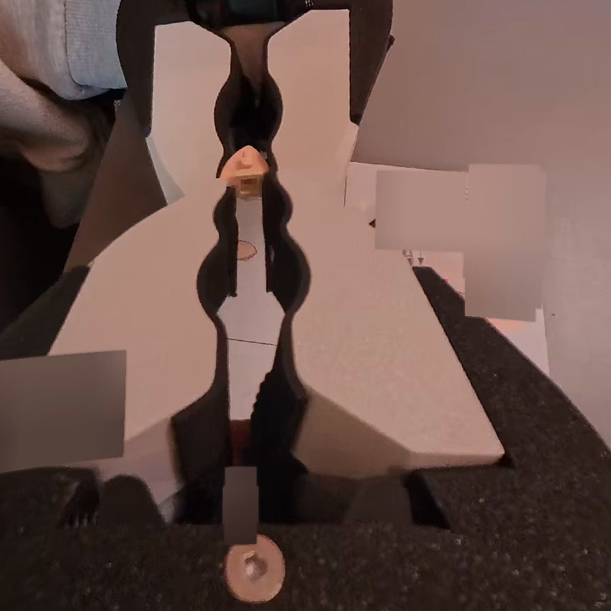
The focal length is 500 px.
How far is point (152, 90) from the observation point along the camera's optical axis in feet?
0.485

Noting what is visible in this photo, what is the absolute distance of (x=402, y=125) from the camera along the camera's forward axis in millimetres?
261

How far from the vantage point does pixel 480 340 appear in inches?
3.32

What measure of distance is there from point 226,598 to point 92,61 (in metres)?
0.266

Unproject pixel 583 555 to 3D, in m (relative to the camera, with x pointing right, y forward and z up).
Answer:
(0.029, 0.062, -0.026)

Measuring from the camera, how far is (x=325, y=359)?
7.9 centimetres

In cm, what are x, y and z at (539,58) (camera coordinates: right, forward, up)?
(13.3, 27.9, 14.3)

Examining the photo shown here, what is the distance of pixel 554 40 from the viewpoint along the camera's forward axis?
11.13 inches

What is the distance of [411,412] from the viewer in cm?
7.4

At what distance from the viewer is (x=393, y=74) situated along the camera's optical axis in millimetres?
270

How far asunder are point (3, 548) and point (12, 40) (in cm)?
29.2

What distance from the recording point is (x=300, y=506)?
20.2 cm

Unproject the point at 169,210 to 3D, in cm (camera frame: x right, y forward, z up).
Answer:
(-3.0, 10.5, 2.2)

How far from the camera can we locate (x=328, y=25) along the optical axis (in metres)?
0.149
